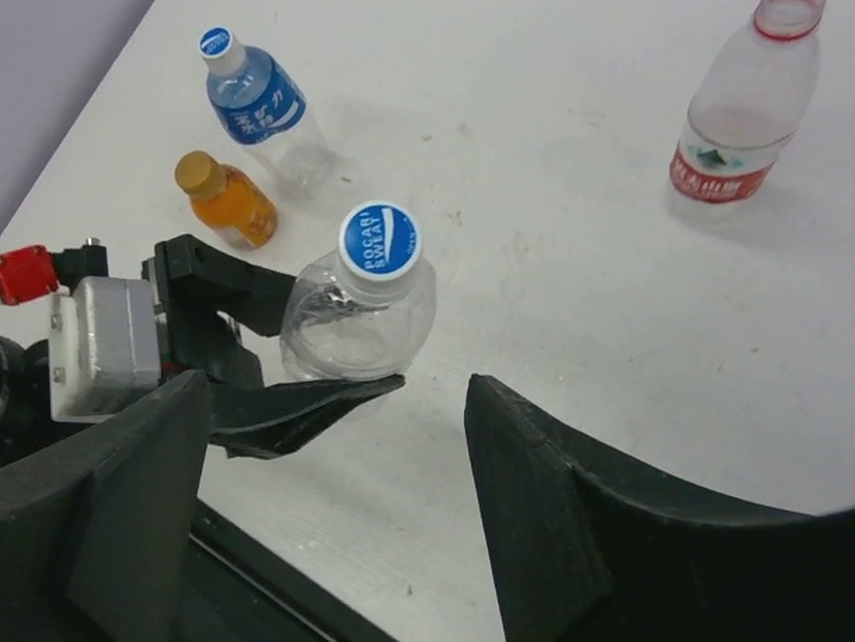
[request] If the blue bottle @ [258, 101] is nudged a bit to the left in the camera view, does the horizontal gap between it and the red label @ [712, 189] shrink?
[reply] No
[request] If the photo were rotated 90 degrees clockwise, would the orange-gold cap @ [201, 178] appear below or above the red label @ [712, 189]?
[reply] Above
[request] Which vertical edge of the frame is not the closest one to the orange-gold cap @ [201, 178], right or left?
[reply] Right
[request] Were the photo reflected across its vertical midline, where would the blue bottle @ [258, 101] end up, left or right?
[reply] Right
